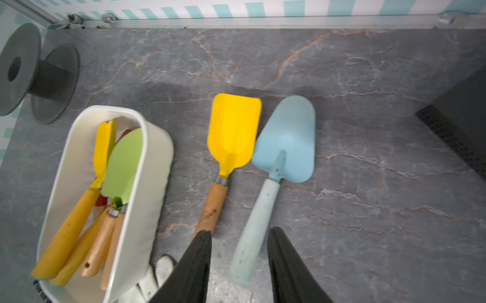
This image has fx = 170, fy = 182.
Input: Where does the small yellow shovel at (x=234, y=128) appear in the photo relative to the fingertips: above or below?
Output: Above.
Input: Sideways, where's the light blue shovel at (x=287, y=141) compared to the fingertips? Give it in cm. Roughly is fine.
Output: 6 cm to the right.
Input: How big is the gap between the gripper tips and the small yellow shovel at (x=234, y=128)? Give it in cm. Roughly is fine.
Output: 15 cm.
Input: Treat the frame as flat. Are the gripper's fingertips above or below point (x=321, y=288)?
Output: Above.
